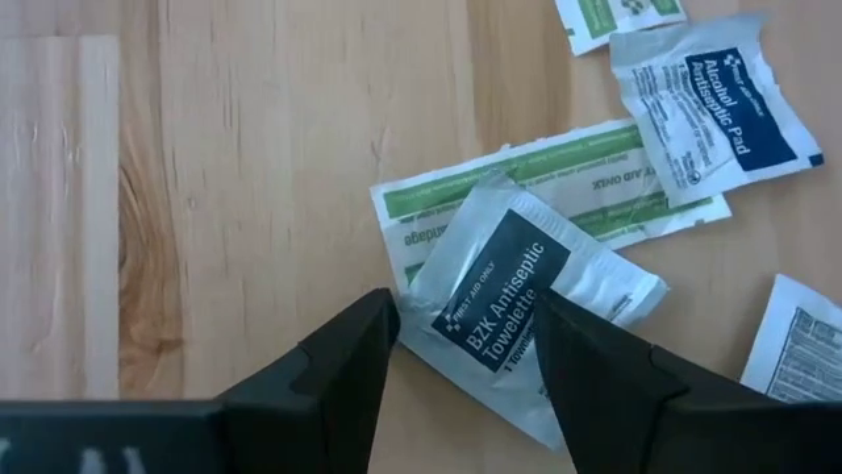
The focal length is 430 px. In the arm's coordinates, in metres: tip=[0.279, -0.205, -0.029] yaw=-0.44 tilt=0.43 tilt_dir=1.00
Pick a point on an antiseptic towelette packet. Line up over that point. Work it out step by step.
Antiseptic towelette packet: pixel (507, 302)
Where the gripper would land: (463, 315)
Offset right in the picture ≈ 0.011 m
Offset up in the picture ≈ 0.004 m
Picture right, in the arm's axes = (cos(yaw), sin(yaw)) = (cos(-0.44), sin(-0.44)) = (0.905, -0.426)
Picture up, in the arm's axes = (-sin(yaw), cos(yaw)) = (0.426, 0.905)
Move = offset right · picture right + offset up · picture up = 0.011 · (0.905, -0.426) + 0.004 · (0.426, 0.905) = (0.012, -0.001) m
Goal = tip + move = (0.279, -0.205) + (0.012, -0.001) = (0.291, -0.206) m
Length of the move = √(0.012² + (-0.001)²) = 0.012 m
Lined up already (within 0.02 m)? 0.012 < 0.02, so yes
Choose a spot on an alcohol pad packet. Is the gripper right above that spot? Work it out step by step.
Alcohol pad packet: pixel (705, 98)
Where the gripper would land: (463, 315)
Offset right in the picture ≈ 0.069 m
Offset up in the picture ≈ 0.060 m
Picture right, in the arm's axes = (cos(yaw), sin(yaw)) = (cos(-0.44), sin(-0.44)) = (0.905, -0.426)
Picture up, in the arm's axes = (-sin(yaw), cos(yaw)) = (0.426, 0.905)
Move = offset right · picture right + offset up · picture up = 0.069 · (0.905, -0.426) + 0.060 · (0.426, 0.905) = (0.088, 0.025) m
Goal = tip + move = (0.279, -0.205) + (0.088, 0.025) = (0.367, -0.180) m
Length of the move = √(0.088² + 0.025²) = 0.091 m
Lined up (within 0.02 m)? 0.091 ≥ 0.02, so no
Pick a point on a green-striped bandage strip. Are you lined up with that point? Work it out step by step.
Green-striped bandage strip: pixel (559, 184)
Where the gripper would land: (463, 315)
Offset right in the picture ≈ 0.028 m
Offset up in the picture ≈ 0.035 m
Picture right, in the arm's axes = (cos(yaw), sin(yaw)) = (cos(-0.44), sin(-0.44)) = (0.905, -0.426)
Picture up, in the arm's axes = (-sin(yaw), cos(yaw)) = (0.426, 0.905)
Move = offset right · picture right + offset up · picture up = 0.028 · (0.905, -0.426) + 0.035 · (0.426, 0.905) = (0.040, 0.020) m
Goal = tip + move = (0.279, -0.205) + (0.040, 0.020) = (0.319, -0.185) m
Length of the move = √(0.040² + 0.020²) = 0.045 m
Lined up (within 0.02 m)? 0.045 ≥ 0.02, so no
